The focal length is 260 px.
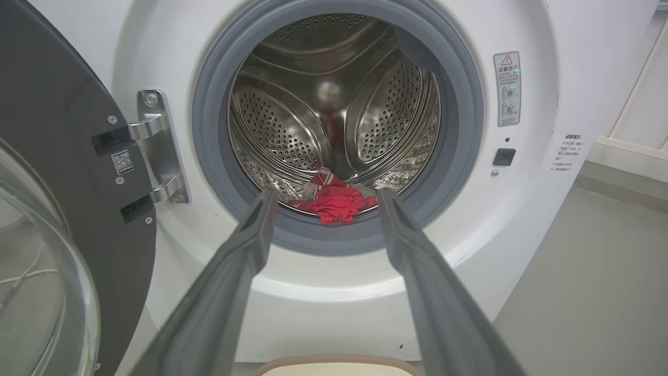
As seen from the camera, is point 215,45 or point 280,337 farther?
point 280,337

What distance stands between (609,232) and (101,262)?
1.479 metres

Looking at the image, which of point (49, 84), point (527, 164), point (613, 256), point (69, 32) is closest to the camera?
point (49, 84)

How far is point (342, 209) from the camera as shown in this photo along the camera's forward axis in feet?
1.421

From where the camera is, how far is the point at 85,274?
155mm

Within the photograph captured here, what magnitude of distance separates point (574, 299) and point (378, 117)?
74.9cm

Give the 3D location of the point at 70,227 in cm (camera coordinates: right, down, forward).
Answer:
(-22.2, 3.9, 20.9)

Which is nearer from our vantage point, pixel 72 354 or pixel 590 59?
pixel 72 354

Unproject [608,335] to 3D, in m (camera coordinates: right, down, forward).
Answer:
(0.686, 0.381, 0.592)

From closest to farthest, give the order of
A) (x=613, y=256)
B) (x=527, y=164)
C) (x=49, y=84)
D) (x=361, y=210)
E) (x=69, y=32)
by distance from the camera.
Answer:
(x=49, y=84) < (x=69, y=32) < (x=527, y=164) < (x=361, y=210) < (x=613, y=256)

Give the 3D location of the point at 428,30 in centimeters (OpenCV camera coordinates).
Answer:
(9.3, -14.7, 24.6)

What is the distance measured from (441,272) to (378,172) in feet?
2.230

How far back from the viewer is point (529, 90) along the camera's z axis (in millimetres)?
278

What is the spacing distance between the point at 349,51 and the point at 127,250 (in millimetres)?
560

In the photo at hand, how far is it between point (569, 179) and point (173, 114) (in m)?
0.484

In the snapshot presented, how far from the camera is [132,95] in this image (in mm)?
268

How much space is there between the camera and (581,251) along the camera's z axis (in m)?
0.854

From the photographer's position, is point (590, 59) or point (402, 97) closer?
point (590, 59)

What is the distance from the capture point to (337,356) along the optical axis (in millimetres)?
418

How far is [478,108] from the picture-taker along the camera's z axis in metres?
0.287

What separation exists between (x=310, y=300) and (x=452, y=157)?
30.0cm

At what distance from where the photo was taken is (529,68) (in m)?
0.266

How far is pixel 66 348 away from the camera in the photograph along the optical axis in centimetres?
19.1
